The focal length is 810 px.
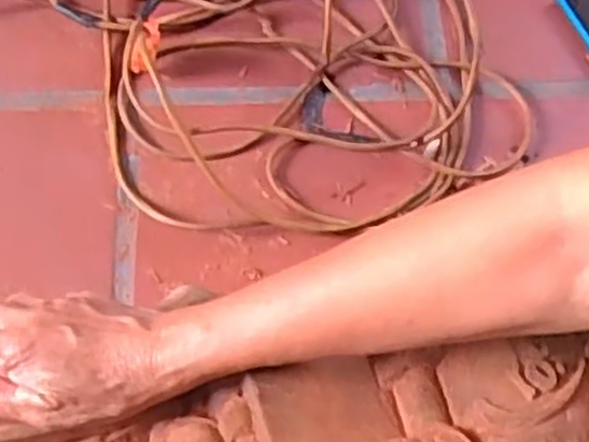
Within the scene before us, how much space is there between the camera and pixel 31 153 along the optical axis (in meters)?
0.714

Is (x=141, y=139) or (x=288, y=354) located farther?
(x=141, y=139)

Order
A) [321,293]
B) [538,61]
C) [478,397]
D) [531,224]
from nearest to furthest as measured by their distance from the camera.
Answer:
1. [531,224]
2. [321,293]
3. [478,397]
4. [538,61]

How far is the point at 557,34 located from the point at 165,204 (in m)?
0.412

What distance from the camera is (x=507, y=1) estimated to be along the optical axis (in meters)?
0.805

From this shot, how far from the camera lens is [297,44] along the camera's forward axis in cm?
74.8

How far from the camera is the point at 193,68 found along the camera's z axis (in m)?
0.752

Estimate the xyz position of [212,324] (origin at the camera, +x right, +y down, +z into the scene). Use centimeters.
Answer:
(-4.2, 5.3, 41.8)

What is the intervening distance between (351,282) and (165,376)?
118mm

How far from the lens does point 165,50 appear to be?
75.3cm

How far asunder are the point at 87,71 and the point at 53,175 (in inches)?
4.18

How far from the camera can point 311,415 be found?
42.3 cm

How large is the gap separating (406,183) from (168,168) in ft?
0.676

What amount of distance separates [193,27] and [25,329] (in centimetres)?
40.2

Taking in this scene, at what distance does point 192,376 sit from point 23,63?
1.458ft

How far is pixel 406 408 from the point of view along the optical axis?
433 mm

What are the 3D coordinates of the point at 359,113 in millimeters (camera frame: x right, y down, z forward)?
(59, -98, 736)

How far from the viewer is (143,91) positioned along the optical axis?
73.5 centimetres

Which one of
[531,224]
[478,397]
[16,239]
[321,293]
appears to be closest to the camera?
[531,224]

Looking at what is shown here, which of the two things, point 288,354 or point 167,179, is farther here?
point 167,179

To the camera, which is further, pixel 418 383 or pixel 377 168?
pixel 377 168

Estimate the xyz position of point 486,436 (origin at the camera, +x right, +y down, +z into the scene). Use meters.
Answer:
(0.097, 0.109, 0.416)

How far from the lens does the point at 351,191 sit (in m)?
0.701
